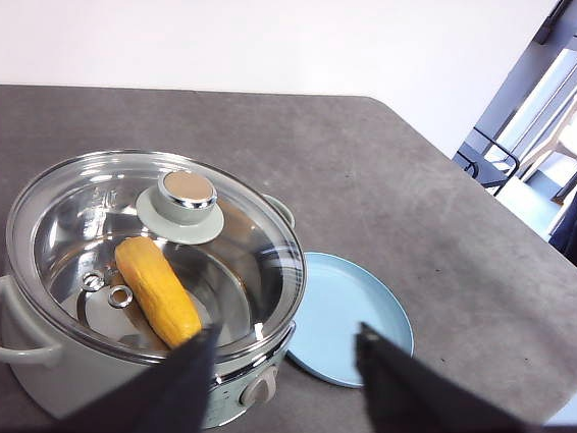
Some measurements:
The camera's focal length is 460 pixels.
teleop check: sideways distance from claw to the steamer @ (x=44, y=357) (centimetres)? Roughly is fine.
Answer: left: 16
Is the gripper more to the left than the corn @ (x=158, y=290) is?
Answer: no
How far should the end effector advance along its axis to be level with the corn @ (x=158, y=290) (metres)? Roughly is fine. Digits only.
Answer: 0.26
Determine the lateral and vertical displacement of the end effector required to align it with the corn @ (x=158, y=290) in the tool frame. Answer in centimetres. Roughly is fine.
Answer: left: 12 / down: 11
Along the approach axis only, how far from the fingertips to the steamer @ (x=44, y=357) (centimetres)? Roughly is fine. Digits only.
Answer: 14
